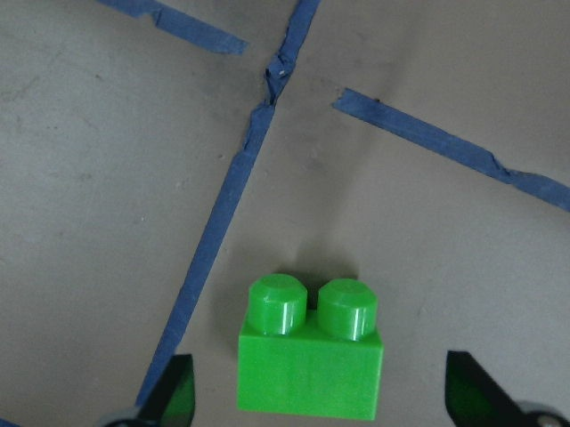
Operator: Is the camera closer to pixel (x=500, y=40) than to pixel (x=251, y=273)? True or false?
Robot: True.
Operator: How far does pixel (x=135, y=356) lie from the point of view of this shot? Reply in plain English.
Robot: The camera is separated from pixel (x=135, y=356) by 21.7 centimetres.
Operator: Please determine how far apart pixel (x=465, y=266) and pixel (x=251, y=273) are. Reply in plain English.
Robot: The distance separating pixel (x=465, y=266) and pixel (x=251, y=273) is roughly 10.3 centimetres.
